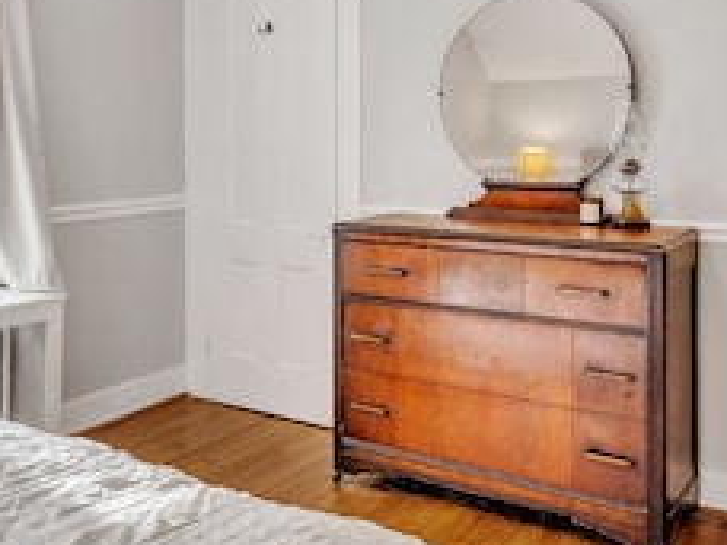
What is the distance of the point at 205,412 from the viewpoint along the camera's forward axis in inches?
162

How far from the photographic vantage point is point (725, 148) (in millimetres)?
3183

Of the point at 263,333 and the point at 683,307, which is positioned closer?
the point at 683,307

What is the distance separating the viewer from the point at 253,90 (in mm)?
3964

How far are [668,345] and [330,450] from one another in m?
1.42

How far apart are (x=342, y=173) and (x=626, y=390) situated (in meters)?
1.48

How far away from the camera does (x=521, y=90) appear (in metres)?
3.40

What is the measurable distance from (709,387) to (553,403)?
0.65 meters

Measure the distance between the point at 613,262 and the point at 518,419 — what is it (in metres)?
0.61

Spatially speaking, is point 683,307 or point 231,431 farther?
point 231,431

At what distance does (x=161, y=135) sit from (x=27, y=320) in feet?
4.11

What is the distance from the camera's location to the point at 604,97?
3.29 m

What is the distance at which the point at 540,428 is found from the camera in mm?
3050

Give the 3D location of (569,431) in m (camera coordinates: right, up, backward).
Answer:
(0.61, -0.47, -3.01)

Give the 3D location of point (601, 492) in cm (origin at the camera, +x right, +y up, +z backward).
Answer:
(69, -64, -299)

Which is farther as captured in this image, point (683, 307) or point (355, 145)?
point (355, 145)

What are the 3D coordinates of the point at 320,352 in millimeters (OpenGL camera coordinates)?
(-217, -328, -3994)

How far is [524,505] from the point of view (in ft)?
10.4

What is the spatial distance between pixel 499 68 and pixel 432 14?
1.25ft

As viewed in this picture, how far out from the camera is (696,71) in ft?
10.5

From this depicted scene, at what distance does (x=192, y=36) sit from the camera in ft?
13.4
